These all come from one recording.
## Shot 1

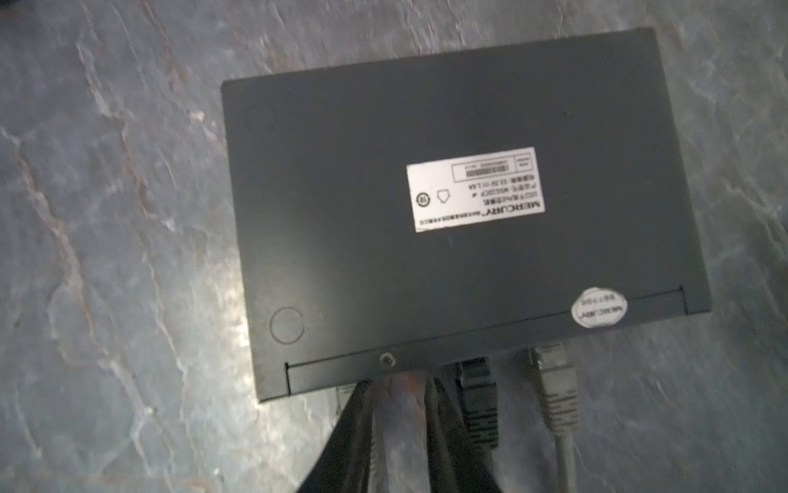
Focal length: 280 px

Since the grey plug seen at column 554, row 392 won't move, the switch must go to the right in the image to meet it.
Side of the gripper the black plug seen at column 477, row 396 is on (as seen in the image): right
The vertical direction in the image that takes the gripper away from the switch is down.
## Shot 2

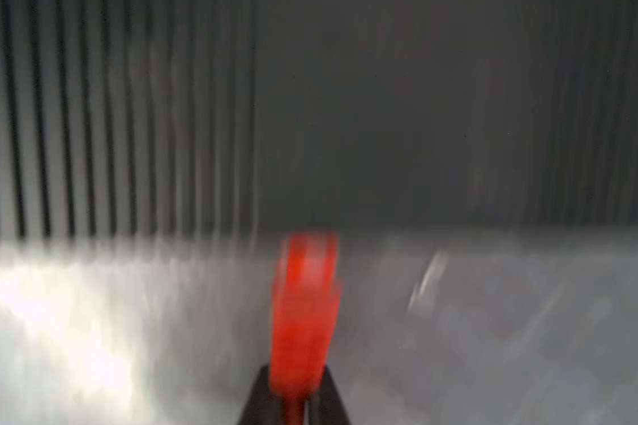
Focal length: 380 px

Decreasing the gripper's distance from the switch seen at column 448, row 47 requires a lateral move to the right.
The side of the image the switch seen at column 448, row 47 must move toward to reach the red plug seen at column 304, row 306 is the left.
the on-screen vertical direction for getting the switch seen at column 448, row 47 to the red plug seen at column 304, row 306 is down
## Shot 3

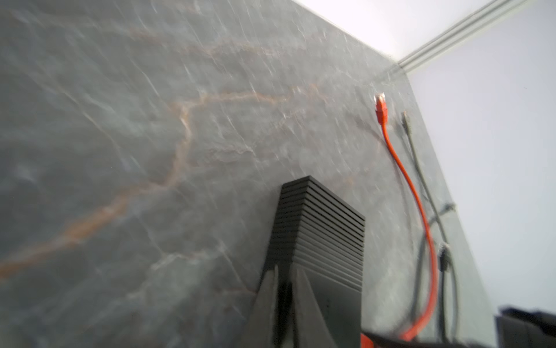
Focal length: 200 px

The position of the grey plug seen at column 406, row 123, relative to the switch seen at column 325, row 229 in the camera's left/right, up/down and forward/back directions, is 8.4 inches to the right, 4.7 inches up and 10.1 inches forward.
